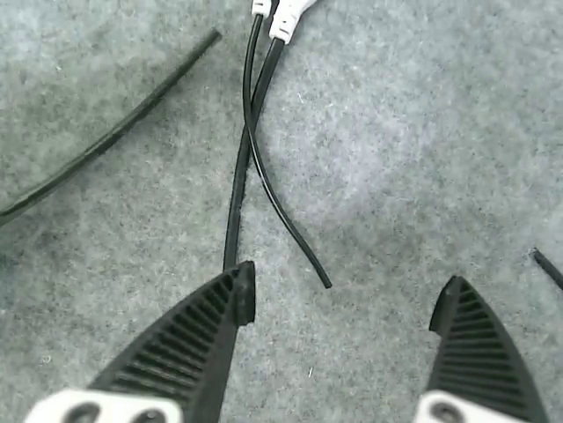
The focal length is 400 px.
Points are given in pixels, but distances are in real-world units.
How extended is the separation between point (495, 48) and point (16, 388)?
0.27 metres

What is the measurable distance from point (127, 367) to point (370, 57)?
0.17 metres

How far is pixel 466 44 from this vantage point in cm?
19.5

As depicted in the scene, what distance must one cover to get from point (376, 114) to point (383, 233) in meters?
0.06

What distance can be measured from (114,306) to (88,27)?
126 millimetres

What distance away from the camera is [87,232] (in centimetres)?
17.8

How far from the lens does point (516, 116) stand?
0.20 m

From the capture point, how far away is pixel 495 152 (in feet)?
0.64

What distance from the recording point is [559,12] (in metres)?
0.20

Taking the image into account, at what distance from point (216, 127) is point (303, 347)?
109mm

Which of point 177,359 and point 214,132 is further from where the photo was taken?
point 214,132

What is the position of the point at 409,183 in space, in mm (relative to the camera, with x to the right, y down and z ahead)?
(63, -11, 190)

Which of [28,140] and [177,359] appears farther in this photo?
[28,140]

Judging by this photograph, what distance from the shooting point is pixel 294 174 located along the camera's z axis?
0.610ft

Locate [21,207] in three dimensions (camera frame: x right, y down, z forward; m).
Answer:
(-0.112, 0.000, 0.176)

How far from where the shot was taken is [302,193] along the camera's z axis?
186 millimetres

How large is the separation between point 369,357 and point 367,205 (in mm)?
71

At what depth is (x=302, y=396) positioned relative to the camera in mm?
185

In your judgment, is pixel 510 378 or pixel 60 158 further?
pixel 60 158

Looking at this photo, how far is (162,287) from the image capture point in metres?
0.18

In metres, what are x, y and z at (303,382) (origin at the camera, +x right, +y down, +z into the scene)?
(0.012, 0.081, 0.185)
